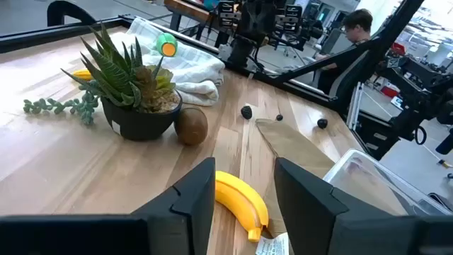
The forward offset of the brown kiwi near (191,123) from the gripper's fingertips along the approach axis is 20.3 cm.
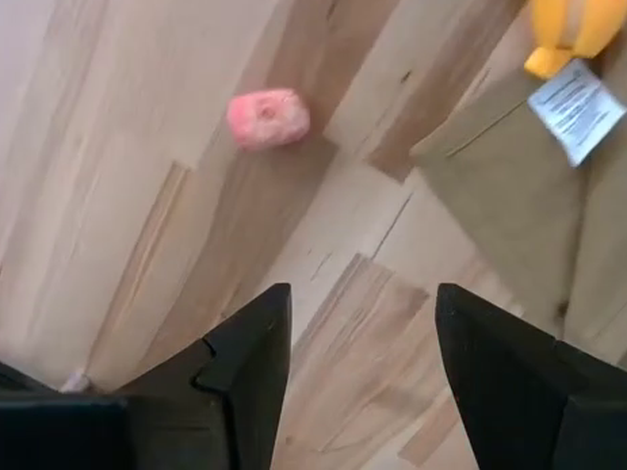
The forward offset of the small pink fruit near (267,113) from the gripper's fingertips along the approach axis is 8.9 cm.
